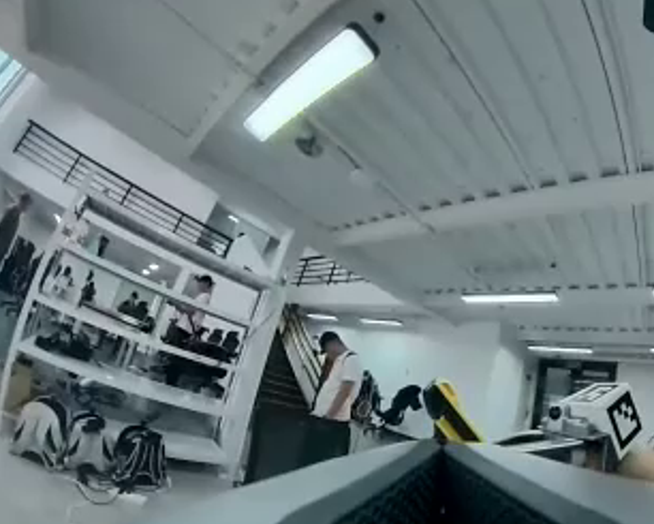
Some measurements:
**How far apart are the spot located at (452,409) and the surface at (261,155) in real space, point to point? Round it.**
3.2 meters

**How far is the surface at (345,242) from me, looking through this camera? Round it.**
4.0 meters

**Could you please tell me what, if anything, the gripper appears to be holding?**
Nothing that can be seen.

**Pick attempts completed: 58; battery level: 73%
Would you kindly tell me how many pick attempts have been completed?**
58 pick attempts

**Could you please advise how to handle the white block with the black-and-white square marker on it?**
Hold it by its edges so that the printed marker stays clean and uncovered.

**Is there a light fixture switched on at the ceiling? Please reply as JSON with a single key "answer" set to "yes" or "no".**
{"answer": "yes"}

